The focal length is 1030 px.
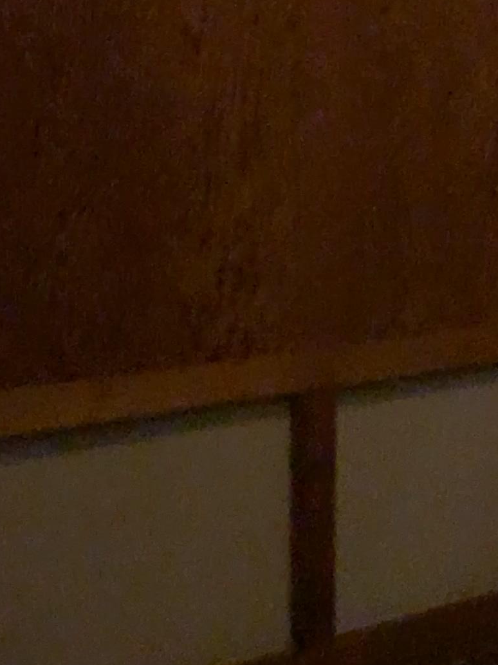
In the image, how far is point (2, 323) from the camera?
2058 mm

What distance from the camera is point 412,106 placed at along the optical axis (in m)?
2.42

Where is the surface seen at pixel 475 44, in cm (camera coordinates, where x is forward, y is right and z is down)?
(247, 54, -68)

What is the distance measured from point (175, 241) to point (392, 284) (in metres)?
0.59

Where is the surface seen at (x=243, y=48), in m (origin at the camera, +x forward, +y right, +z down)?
(2.19, -0.01, -0.60)

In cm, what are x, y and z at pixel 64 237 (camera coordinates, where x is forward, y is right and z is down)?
(209, -37, -19)

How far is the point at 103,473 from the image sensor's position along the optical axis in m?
2.25

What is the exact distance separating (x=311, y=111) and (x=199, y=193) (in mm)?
320

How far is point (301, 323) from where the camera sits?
2.39 meters

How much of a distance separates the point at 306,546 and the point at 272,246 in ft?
2.45

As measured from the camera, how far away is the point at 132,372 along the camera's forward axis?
2212 millimetres

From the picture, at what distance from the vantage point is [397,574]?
8.80 feet

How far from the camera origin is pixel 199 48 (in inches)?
84.6

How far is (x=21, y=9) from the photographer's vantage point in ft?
6.43

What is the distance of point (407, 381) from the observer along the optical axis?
2.58m
